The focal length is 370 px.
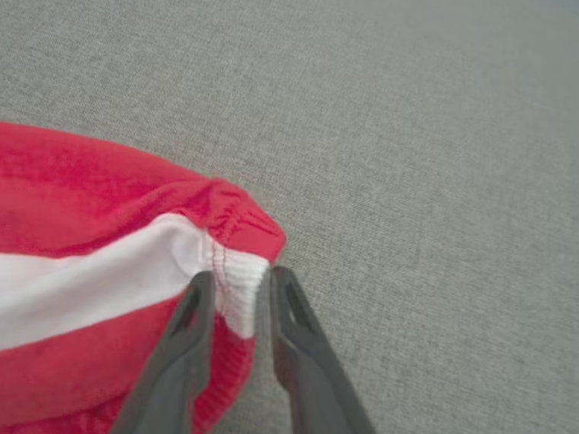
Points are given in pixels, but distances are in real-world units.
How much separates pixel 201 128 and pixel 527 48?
18.5 centimetres

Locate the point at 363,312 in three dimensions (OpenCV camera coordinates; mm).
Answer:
(25, 32, 128)

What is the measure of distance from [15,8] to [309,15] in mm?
135

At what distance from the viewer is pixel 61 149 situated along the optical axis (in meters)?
0.12

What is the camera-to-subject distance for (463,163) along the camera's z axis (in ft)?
0.55

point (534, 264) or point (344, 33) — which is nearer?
point (534, 264)

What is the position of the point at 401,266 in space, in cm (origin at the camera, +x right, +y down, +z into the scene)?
(3.9, 1.8, 13.8)

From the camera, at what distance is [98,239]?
10.9 cm

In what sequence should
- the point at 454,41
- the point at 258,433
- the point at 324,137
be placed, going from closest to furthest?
the point at 258,433, the point at 324,137, the point at 454,41

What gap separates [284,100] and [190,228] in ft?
0.25

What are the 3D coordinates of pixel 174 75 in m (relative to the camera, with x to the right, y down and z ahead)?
(-0.048, -0.059, 0.155)

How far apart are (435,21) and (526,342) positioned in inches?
6.48

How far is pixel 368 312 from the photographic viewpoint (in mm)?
128

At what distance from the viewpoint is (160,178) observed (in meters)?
0.12

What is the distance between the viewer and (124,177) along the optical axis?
4.67 inches

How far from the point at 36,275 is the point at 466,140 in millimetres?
174

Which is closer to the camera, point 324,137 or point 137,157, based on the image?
point 137,157

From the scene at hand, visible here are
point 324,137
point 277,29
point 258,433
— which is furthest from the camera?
point 277,29

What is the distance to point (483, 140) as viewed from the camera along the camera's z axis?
17.6 centimetres

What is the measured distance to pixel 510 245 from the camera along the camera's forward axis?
153mm

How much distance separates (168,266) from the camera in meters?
0.11

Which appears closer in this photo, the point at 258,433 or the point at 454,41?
the point at 258,433

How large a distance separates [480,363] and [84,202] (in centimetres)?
14.2
